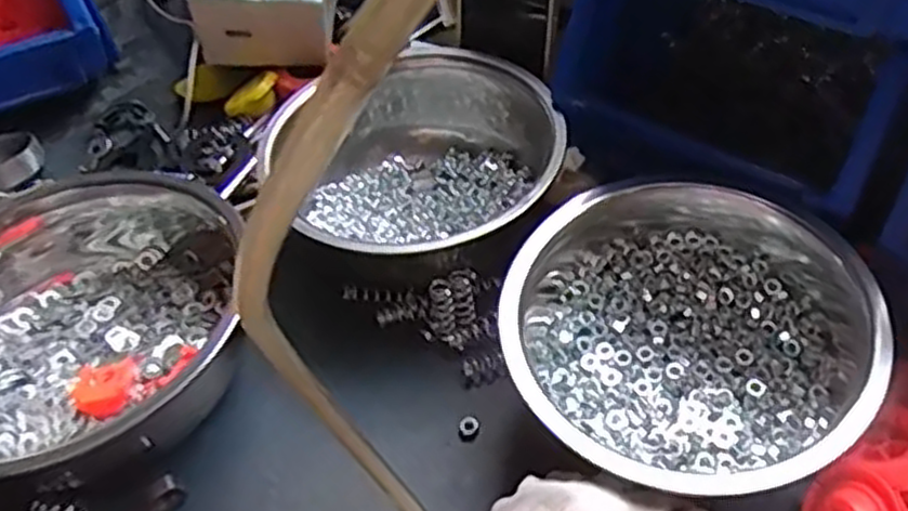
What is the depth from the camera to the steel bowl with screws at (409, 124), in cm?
50.8
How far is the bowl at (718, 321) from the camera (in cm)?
42.2
